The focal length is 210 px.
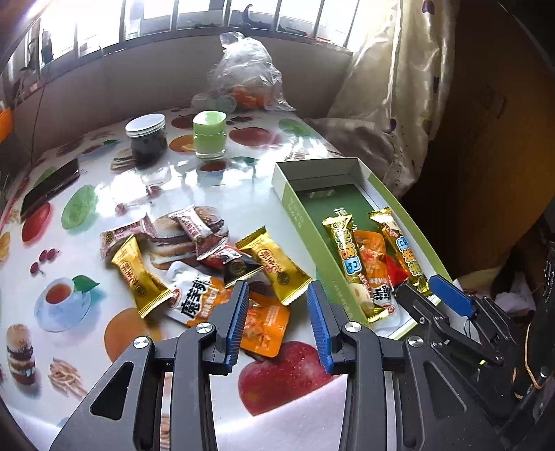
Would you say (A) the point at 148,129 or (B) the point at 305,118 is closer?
(A) the point at 148,129

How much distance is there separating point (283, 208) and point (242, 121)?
26.9cm

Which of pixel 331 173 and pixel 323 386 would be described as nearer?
pixel 323 386

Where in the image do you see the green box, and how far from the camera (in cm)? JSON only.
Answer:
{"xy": [301, 215], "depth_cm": 22.8}

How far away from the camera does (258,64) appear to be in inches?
13.63

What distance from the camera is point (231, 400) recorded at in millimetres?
133

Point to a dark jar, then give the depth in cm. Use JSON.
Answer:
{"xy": [145, 138], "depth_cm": 26.8}

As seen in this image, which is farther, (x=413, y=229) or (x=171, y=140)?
(x=171, y=140)

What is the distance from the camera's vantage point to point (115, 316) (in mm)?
151

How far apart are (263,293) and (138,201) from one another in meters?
0.20

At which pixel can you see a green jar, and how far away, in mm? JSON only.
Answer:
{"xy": [208, 133], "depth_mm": 281}

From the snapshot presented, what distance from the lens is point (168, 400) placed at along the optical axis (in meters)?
0.12

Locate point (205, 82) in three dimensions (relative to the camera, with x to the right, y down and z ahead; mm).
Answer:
(-164, -350, 386)

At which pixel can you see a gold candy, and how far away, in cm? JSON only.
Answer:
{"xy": [273, 263], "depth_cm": 19.7}

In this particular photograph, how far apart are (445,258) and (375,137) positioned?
634mm

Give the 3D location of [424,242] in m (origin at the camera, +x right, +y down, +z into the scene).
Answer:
(0.193, 0.012, 0.229)

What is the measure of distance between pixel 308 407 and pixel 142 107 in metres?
0.67

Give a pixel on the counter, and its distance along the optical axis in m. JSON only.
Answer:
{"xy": [287, 416], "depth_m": 0.125}

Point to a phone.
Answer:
(48, 187)

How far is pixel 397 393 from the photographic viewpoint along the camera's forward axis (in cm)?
5.3

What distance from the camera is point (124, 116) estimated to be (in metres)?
0.40

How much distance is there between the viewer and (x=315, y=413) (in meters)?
0.13

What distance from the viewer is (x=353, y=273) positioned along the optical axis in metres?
0.20
